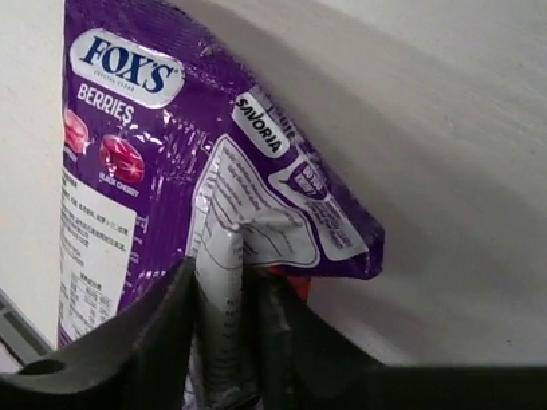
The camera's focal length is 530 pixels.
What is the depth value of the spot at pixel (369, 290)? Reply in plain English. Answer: The range from the camera to the spot at pixel (369, 290) is 149 mm.
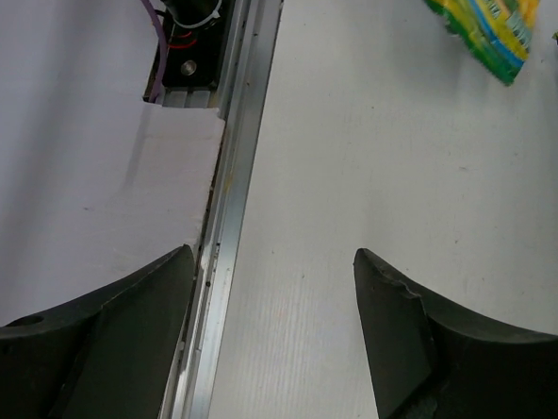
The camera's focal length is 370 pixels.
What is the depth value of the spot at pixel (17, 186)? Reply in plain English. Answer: The range from the camera to the spot at pixel (17, 186) is 480 mm.
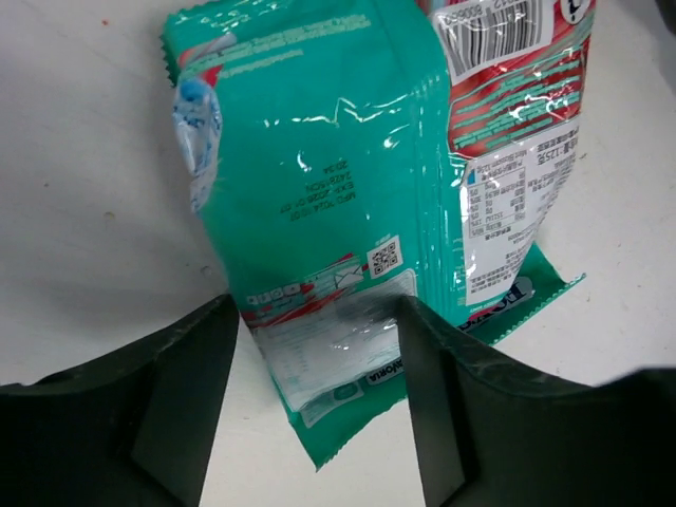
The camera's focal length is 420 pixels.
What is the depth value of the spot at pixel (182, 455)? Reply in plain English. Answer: The range from the camera to the spot at pixel (182, 455) is 100 mm.
